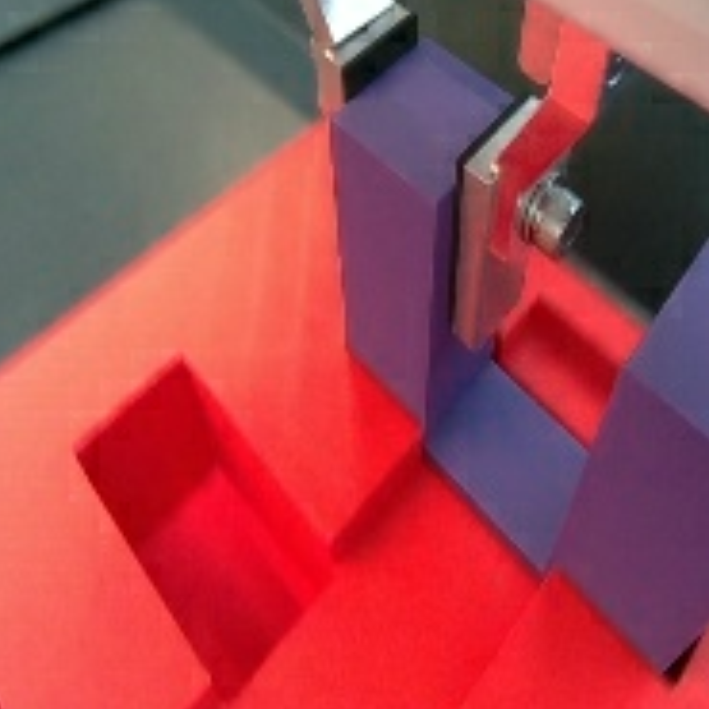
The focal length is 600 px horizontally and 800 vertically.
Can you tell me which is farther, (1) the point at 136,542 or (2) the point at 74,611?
(1) the point at 136,542

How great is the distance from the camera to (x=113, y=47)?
1.139ft

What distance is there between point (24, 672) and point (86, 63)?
0.918ft

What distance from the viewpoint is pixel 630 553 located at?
0.392 ft

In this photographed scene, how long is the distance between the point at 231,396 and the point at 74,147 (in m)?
0.195

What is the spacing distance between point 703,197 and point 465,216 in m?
0.138

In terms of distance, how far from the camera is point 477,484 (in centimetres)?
15.9

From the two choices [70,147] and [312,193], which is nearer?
[312,193]

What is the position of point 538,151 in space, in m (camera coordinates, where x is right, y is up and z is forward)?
(0.034, 0.029, 0.110)

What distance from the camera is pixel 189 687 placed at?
0.129 metres

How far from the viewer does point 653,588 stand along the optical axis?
0.118m

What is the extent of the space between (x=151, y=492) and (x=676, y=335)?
0.494 feet

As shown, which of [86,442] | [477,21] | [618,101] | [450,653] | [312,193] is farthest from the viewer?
[477,21]

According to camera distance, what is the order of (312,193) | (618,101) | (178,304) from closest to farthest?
(178,304) < (312,193) < (618,101)

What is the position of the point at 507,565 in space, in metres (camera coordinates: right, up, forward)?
(0.039, -0.040, 0.148)

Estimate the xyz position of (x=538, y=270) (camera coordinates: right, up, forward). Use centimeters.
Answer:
(5.7, 1.9, 18.1)

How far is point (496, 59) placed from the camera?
25.5 cm

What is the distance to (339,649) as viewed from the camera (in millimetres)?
139

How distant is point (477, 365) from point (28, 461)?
0.123 m

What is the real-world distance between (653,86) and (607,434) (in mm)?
151

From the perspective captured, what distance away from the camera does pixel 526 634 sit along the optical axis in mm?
129

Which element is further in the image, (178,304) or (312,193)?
(312,193)

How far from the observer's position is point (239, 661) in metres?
0.175
